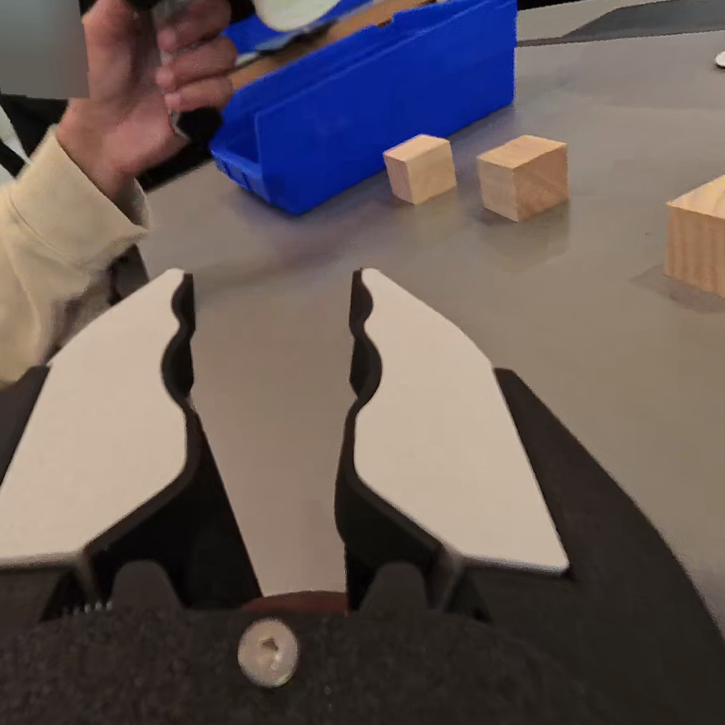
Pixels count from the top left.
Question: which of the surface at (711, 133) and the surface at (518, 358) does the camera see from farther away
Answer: the surface at (711, 133)

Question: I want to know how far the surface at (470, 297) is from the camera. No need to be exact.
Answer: 12 inches

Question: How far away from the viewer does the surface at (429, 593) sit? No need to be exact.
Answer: 3 inches

